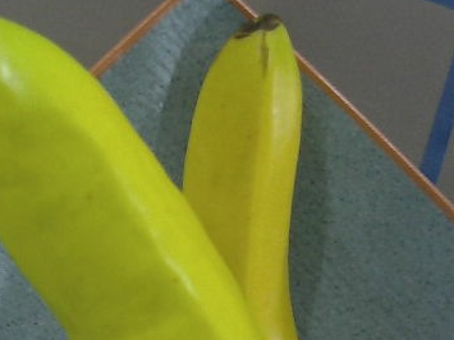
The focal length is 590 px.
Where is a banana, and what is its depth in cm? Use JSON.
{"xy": [81, 203], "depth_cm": 13.9}
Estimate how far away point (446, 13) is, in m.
0.29
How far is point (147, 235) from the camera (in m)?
0.14
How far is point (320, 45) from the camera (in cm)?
28.6
